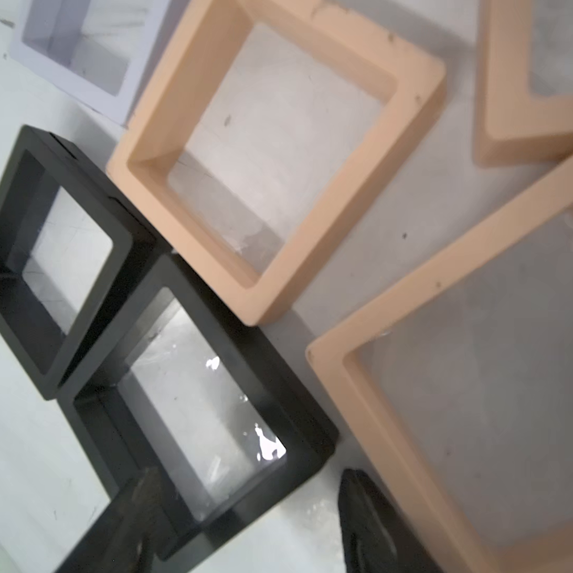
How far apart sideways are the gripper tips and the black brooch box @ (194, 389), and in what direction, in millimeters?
left: 20
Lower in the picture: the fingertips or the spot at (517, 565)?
the spot at (517, 565)
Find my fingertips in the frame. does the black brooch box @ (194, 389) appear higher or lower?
higher
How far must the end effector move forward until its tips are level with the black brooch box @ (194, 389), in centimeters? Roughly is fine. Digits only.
3
